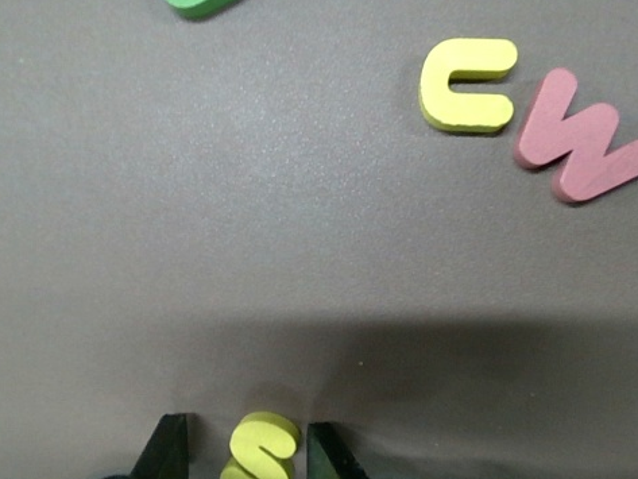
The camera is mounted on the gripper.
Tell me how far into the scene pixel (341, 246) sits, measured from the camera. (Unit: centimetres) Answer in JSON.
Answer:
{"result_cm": 15.0}
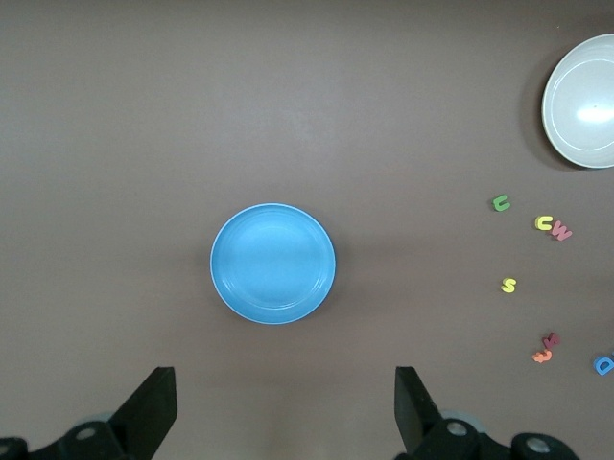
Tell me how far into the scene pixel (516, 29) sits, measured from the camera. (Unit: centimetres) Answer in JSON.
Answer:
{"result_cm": 56.3}
